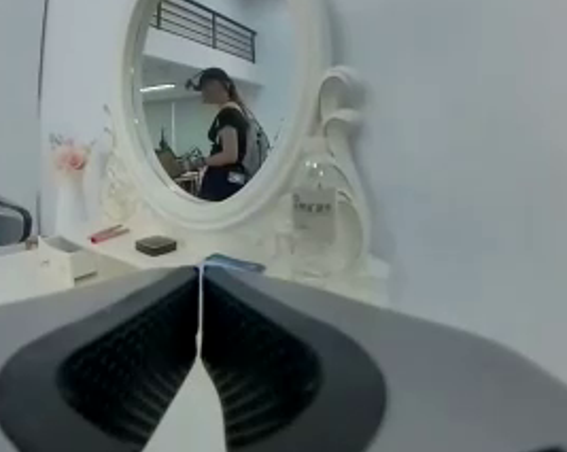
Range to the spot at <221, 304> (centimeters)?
10.0 centimeters
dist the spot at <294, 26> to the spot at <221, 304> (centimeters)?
47.4 centimeters
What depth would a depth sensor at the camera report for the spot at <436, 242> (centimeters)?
49.2 centimeters
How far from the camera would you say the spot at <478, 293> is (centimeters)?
47.9 centimeters
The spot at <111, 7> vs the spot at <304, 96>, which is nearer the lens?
the spot at <304, 96>
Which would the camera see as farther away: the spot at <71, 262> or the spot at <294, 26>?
the spot at <71, 262>
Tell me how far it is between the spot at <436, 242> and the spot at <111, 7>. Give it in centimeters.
100.1 centimeters
